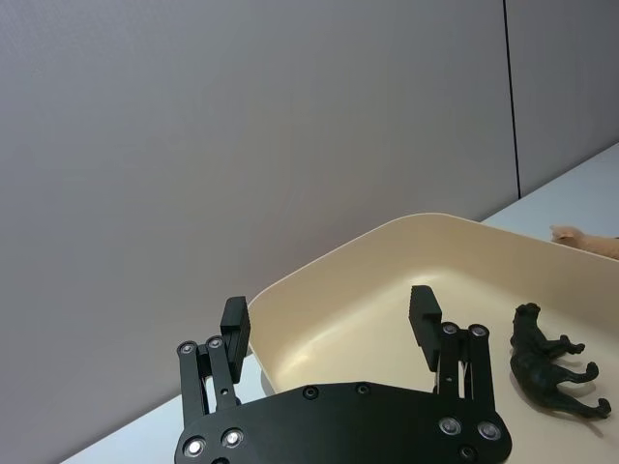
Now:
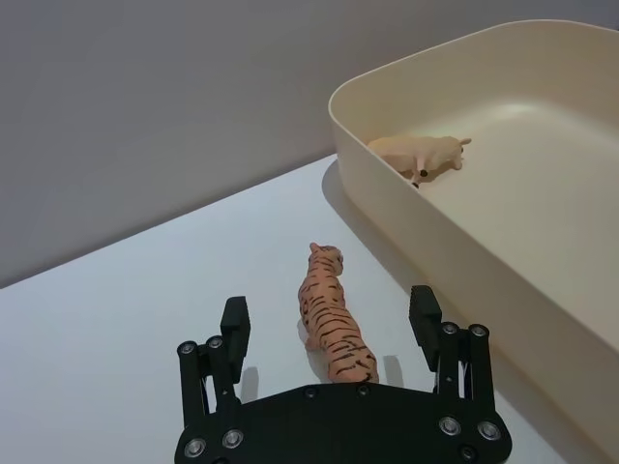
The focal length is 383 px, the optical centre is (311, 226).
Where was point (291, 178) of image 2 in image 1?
hidden
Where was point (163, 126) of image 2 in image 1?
[117, 351]
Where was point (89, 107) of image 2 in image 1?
[57, 350]
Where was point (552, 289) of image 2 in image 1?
out of view
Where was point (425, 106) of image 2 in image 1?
[339, 294]
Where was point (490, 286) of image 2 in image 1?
out of view
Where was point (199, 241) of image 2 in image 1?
[147, 445]
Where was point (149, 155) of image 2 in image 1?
[107, 375]
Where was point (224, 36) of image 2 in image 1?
[158, 280]
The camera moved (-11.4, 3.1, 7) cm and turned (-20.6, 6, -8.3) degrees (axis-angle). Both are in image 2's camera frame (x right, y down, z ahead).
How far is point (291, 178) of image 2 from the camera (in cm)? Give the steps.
Same point in image 1: hidden, so can't triangulate
Depth by eye ≈ 33.7 cm
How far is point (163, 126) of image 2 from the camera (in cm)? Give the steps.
Same point in image 1: (117, 351)
Lens distortion: small
Without the rotation = (117, 351) rotated by (20.6, -6, 8.3) degrees = (65, 180)
Parallax in x = 65 - 163 = -98 px
Pixels from centre = 65 - 311 = -246 px
Depth = (focal length × move right - pixels from centre × move ahead) / parallax = (383 × (-11.4) - (-246) × 7) / (-98) = (-4366.2 - (-1722)) / (-98) = -2644.2 / (-98) = 27.0 cm
